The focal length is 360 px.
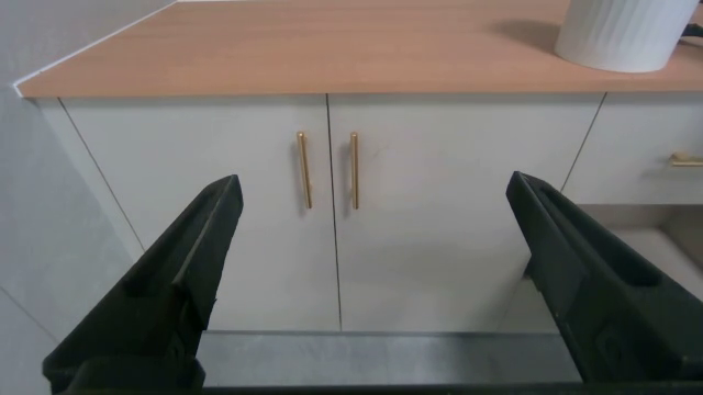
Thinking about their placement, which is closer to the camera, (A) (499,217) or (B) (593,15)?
(B) (593,15)

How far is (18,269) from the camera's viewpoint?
0.51 m

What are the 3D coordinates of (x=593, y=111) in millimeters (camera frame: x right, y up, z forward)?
(371, 147, 536)

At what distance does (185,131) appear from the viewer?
1.830 ft

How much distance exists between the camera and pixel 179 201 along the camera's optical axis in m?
0.65

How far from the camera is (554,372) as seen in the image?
95.4cm

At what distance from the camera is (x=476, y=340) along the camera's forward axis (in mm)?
1020

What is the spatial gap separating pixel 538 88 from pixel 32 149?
2.494 feet

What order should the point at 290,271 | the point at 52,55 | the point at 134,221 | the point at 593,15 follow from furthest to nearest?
the point at 290,271, the point at 134,221, the point at 52,55, the point at 593,15

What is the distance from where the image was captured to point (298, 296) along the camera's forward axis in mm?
841

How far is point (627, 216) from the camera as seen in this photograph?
32.62 inches

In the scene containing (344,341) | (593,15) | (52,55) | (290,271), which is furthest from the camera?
(344,341)

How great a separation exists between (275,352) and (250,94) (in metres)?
0.76

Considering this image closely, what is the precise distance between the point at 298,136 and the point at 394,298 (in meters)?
0.49

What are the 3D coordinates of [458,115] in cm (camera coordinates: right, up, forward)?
(16.3, 13.8, 53.9)

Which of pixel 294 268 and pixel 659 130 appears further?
pixel 294 268

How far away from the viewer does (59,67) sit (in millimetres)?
561

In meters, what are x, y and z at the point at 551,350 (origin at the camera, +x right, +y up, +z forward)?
(0.567, -0.406, 0.996)

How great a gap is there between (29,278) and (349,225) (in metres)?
0.52

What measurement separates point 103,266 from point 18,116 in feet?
0.97

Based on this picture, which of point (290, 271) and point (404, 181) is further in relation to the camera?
point (290, 271)

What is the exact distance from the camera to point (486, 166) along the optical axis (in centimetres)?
59.8

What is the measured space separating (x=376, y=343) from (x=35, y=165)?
0.87 metres
